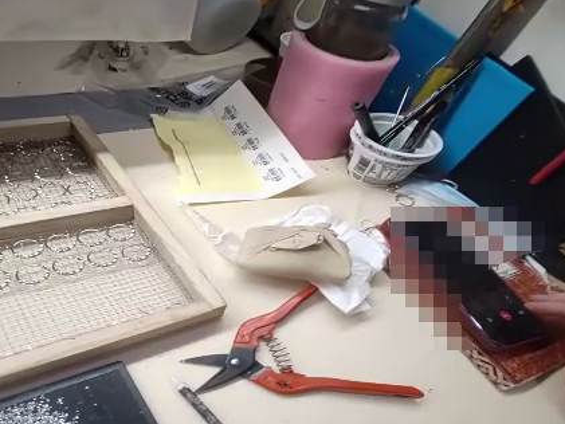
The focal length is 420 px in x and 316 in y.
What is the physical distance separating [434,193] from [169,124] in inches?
11.34

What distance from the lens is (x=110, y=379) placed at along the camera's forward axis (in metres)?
0.226

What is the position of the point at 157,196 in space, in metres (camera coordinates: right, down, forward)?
(-0.112, -0.016, 0.376)

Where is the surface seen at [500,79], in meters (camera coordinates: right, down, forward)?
(0.185, -0.144, 0.437)

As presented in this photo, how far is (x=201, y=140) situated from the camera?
46.2cm

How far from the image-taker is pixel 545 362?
0.327 m

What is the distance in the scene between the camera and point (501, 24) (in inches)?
16.35

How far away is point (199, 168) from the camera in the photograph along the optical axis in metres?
0.422

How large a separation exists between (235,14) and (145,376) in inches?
21.83

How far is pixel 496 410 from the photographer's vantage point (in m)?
0.286

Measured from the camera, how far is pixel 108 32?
276mm

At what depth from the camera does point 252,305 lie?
30.3 centimetres

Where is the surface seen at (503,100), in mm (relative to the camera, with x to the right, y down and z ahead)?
(190, -122, 436)

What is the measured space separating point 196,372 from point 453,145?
38.9cm

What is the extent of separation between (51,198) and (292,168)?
0.721 ft

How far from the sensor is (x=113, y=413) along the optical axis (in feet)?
0.687
